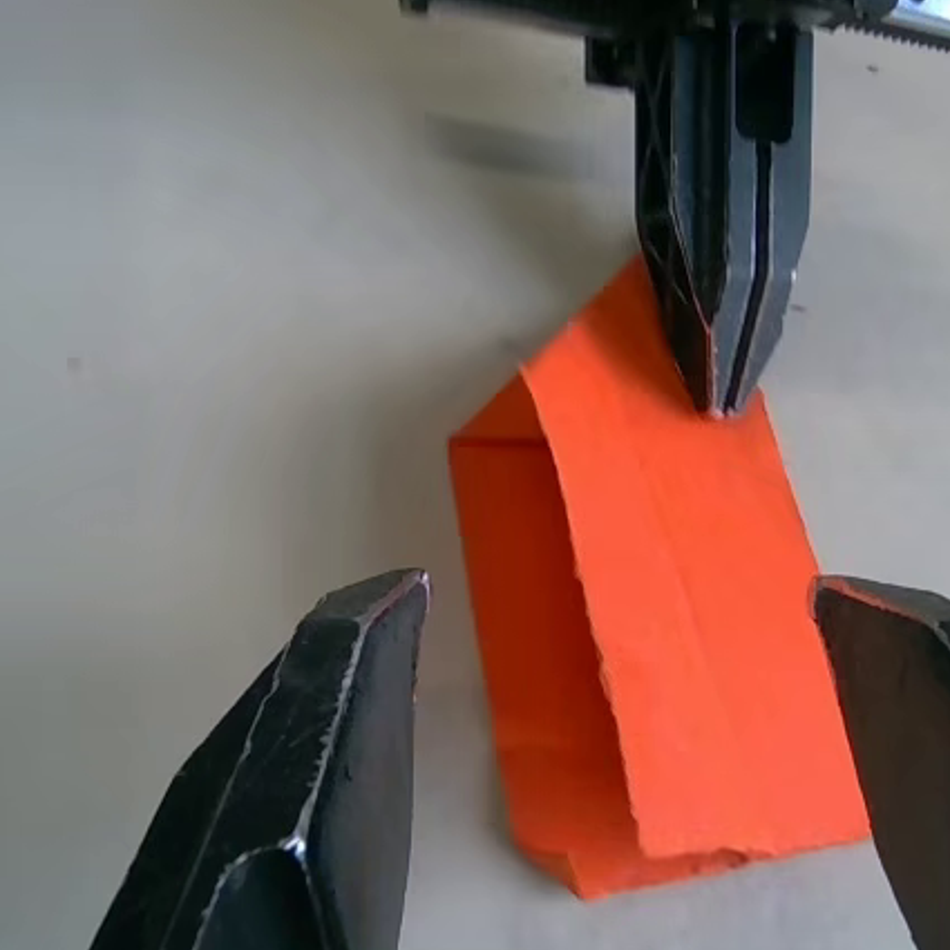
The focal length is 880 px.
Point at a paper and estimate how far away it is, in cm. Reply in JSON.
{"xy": [669, 736], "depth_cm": 13.1}
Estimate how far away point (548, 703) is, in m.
0.14
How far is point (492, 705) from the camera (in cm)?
14.2
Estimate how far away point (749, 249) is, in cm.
17.0
